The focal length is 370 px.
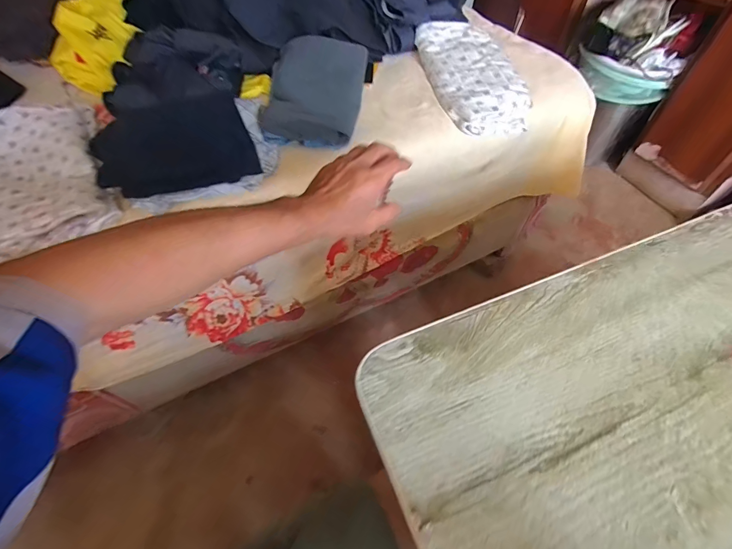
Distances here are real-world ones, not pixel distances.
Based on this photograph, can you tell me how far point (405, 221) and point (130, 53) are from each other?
1.910ft

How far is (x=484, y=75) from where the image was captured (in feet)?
2.183

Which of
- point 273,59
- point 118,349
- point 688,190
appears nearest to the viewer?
point 118,349

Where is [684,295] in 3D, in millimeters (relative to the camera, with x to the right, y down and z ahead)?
(323, 22, 371)

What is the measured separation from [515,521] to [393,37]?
80.9cm

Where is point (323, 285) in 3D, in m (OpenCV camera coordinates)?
(-0.085, 0.023, 0.731)

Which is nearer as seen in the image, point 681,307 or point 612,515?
point 612,515

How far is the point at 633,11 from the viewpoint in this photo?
43.57 inches

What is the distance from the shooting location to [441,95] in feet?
2.186

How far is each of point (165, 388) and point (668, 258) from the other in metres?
0.863

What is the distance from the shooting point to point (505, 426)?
0.297 m

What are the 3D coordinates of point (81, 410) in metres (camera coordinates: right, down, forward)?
(-0.512, 0.246, 0.659)

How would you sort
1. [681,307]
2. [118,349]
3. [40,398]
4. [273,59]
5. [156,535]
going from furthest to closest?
[156,535], [273,59], [118,349], [681,307], [40,398]

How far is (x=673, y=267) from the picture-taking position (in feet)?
1.306

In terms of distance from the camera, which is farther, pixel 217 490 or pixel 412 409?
pixel 217 490

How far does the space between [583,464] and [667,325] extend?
0.558 feet

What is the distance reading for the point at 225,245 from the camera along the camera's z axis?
32.0cm

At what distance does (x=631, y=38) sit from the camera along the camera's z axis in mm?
1100

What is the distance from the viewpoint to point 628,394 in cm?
31.2

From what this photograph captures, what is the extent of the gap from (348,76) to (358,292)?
1.364ft

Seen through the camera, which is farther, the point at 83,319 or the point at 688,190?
the point at 688,190

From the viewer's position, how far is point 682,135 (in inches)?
47.38

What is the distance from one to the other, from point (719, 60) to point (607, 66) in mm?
279
